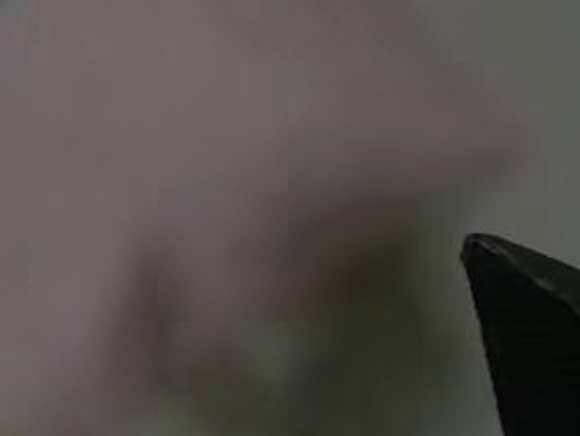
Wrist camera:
Q: Depth reading at point column 110, row 189 (cm)? Return JSON.
A: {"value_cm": 23.0}
Q: I need the actual distance from point column 159, row 218 to point column 193, row 317, not the on-screen one. Answer in cm. Return JSON.
A: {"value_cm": 3.6}
Q: Please report the distance between the lens and point column 284, row 213. Answer in cm. Return JSON.
A: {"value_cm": 25.9}
